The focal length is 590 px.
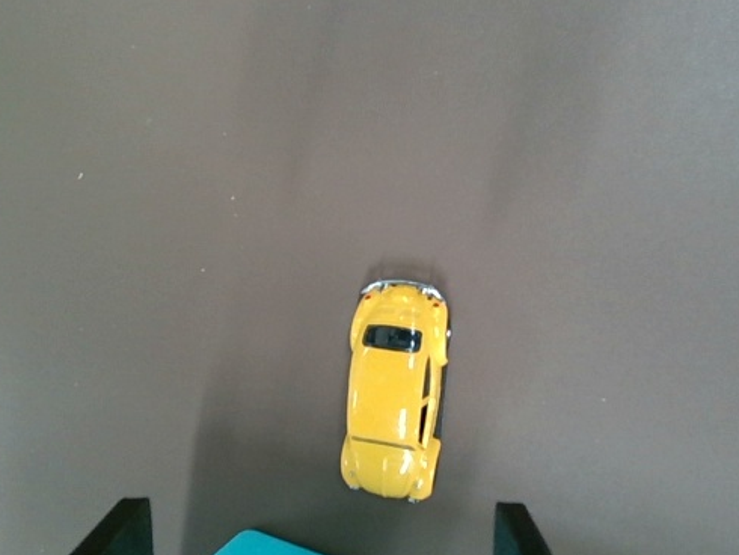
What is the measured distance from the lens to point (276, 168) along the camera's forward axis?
0.968 ft

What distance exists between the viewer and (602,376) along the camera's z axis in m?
0.267

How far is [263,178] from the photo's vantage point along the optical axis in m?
0.298

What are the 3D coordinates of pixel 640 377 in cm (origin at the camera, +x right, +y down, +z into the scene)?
(12.3, 4.6, 26.3)

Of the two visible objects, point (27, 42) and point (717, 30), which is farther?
point (27, 42)

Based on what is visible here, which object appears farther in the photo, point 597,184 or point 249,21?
point 249,21

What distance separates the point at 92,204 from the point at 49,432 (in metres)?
0.147

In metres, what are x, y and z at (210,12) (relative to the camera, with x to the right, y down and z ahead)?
(-0.079, -0.131, 0.294)

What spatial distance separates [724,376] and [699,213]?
0.073 meters

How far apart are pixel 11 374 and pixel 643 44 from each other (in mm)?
388

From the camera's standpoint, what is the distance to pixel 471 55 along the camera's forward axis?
0.265m

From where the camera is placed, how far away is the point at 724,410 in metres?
0.256

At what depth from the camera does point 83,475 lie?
353 mm

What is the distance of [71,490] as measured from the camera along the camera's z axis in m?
0.357

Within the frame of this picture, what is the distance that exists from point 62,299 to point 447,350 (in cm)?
22.7

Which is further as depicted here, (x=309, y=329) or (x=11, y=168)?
(x=11, y=168)

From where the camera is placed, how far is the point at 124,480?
345 millimetres

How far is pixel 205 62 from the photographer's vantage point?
0.298m

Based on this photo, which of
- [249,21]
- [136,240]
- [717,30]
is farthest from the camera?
[136,240]

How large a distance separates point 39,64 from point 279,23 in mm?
143

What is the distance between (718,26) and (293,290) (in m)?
0.220

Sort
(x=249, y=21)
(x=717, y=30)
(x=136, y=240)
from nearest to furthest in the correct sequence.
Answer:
(x=717, y=30) → (x=249, y=21) → (x=136, y=240)

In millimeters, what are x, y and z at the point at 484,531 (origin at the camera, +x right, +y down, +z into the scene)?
(59, 130, 291)
